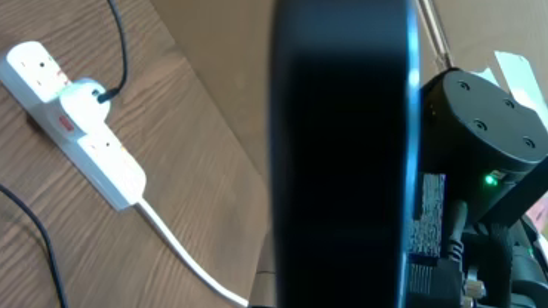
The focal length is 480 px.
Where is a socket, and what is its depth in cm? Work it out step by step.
Location: (57, 99)
Opposite edges: (16, 46), (143, 186)
Size in pixels = √((143 - 16)² + (186 - 46)²) = 189 px
Real size ≈ 20.1 cm
Distance from the camera = focal length × real size / size in pixels = 480 × 20.1 / 189 = 51.0 cm
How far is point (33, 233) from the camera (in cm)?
45.2
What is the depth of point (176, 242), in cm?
64.9
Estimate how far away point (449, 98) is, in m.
0.20
